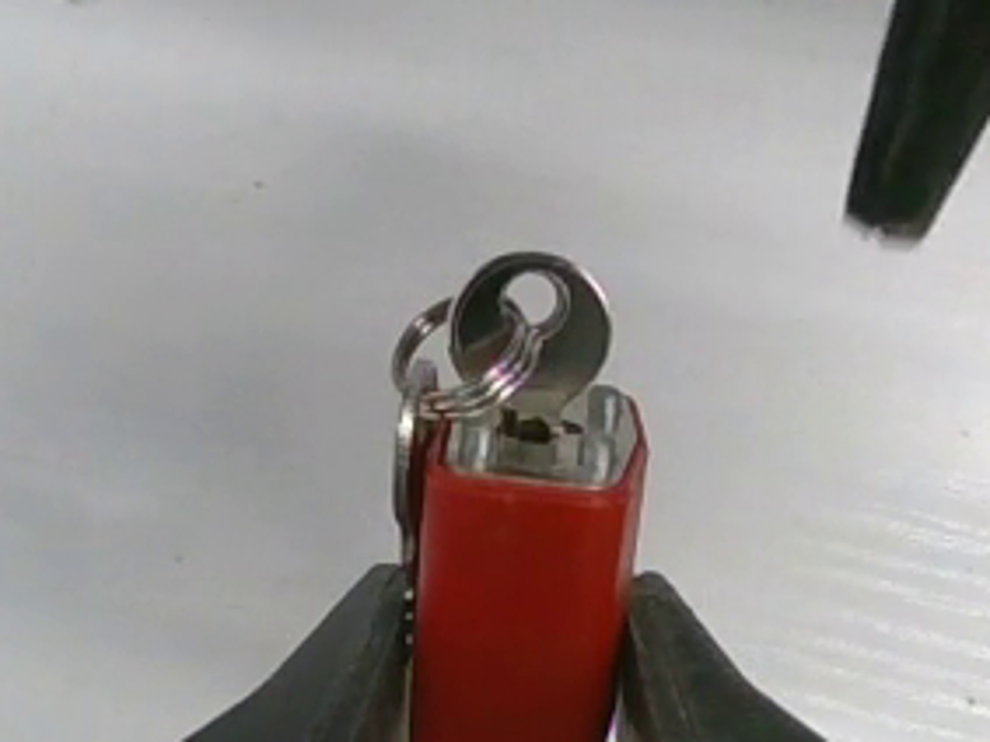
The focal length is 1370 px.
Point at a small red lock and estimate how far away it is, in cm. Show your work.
Location: (526, 505)
Endpoints: (419, 590), (628, 604)
Span in the image = sqrt((628 - 419)^2 + (604 - 590)^2) = 209 px
True span: about 1.8 cm
Distance from the camera = focal length * true span / span in the image = 1370 * 1.8 / 209 = 11.8 cm
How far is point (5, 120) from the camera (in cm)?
25.1
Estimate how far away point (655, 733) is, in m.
0.10
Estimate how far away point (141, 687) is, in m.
0.20
